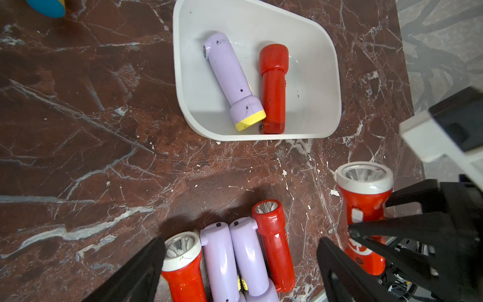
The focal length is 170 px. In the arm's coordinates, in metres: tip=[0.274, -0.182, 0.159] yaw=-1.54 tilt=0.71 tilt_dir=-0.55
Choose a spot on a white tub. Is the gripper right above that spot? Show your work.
White tub: at (327, 78)
Going straight down, the gripper lands at: (193, 202)
Error right in the image ≈ 0.201 m
Error up in the image ≈ 0.182 m
Image right, in the arm's axes = (cos(yaw), sin(yaw)) = (cos(-1.54), sin(-1.54)) = (0.031, -1.000)
Image up, in the arm's axes = (-sin(yaw), cos(yaw)) = (1.000, 0.031)
Move = error right × image right + error up × image up = 0.201 × (0.031, -1.000) + 0.182 × (1.000, 0.031) = (0.188, -0.195) m
Target = tip + move = (0.274, -0.182) + (0.188, -0.195) = (0.462, -0.377) m
Length of the move = √(0.188² + (-0.195)²) = 0.271 m
Lined up (within 0.02 m)? 0.271 ≥ 0.02, so no
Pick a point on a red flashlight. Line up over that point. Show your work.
Red flashlight: at (364, 206)
Going straight down, the gripper lands at: (193, 202)
Error right in the image ≈ 0.144 m
Error up in the image ≈ 0.007 m (measured in the arm's xy plane; from this camera angle, the point appears below the landing spot)
Image right, in the arm's axes = (cos(yaw), sin(yaw)) = (cos(-1.54), sin(-1.54)) = (0.031, -1.000)
Image up, in the arm's axes = (-sin(yaw), cos(yaw)) = (1.000, 0.031)
Move = error right × image right + error up × image up = 0.144 × (0.031, -1.000) + 0.007 × (1.000, 0.031) = (0.011, -0.144) m
Target = tip + move = (0.274, -0.182) + (0.011, -0.144) = (0.285, -0.326) m
Length of the move = √(0.011² + (-0.144)²) = 0.144 m
Lined up to begin with (within 0.02 m)? 0.144 ≥ 0.02, so no
